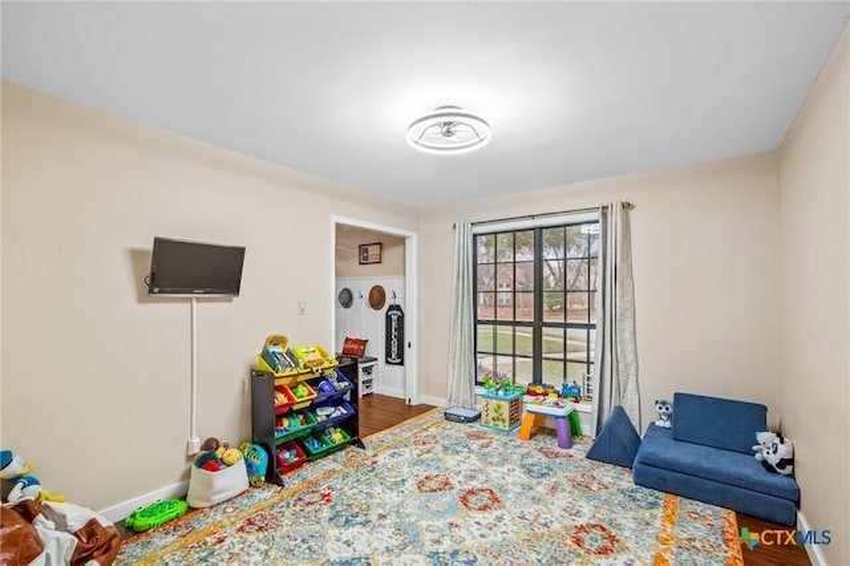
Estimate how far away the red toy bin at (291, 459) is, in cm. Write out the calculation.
Endpoints: (277, 466), (306, 453)
True size ≈ 26.0 cm
Size in the image = sqrt((306 - 277)^2 + (466 - 453)^2) = 32 px
Focal length ≈ 400 px
Depth = focal length * true size / size in the image = 400 * 26.0 / 32 = 325.0 cm
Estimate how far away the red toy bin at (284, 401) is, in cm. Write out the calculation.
Endpoints: (281, 385), (281, 414)
True size ≈ 23.7 cm
Size in the image = 414 - 385 = 29 px
Depth = focal length * true size / size in the image = 400 * 23.7 / 29 = 326.9 cm
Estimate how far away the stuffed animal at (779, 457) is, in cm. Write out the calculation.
Endpoints: (778, 432), (778, 474)
True size ≈ 27.5 cm
Size in the image = 474 - 432 = 42 px
Depth = focal length * true size / size in the image = 400 * 27.5 / 42 = 261.9 cm
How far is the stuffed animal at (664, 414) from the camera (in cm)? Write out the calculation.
Endpoints: (664, 399), (663, 428)
True size ≈ 25.5 cm
Size in the image = sqrt((664 - 663)^2 + (428 - 399)^2) = 29 px
Depth = focal length * true size / size in the image = 400 * 25.5 / 29 = 351.7 cm
